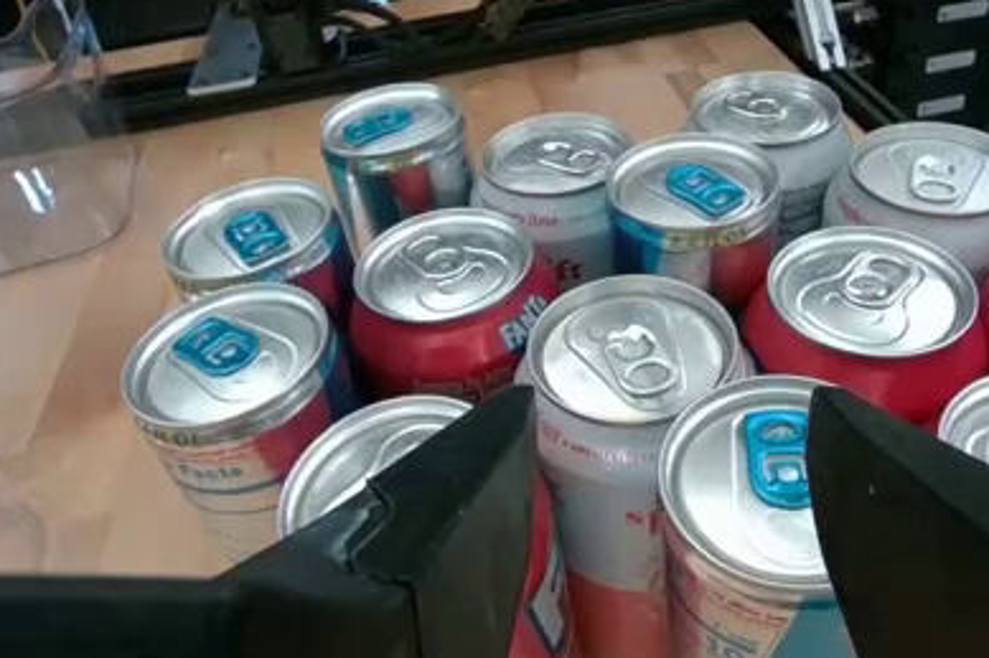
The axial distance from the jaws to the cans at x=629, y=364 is 0.09 m.
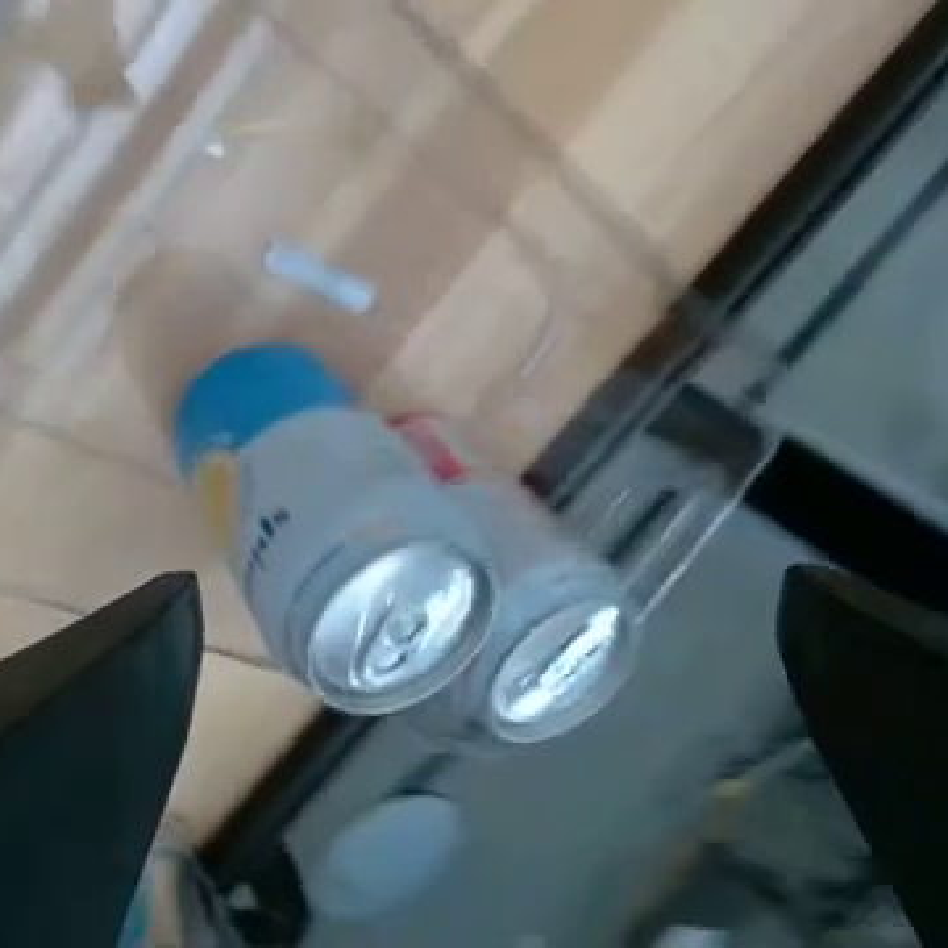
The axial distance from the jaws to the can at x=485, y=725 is 0.11 m.
